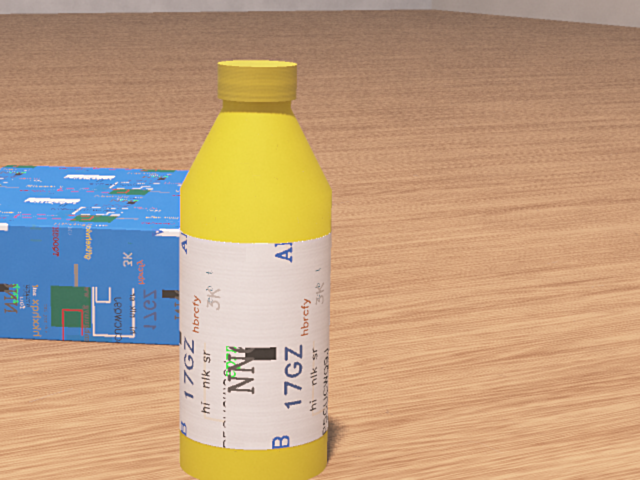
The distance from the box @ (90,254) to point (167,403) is 12.3 cm.
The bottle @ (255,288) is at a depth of 58.9 cm.
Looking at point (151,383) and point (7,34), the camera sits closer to point (151,383).
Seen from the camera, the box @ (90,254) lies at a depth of 80.2 cm.
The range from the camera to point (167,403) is 70.9 cm.
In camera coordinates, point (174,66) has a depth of 246.1 cm.
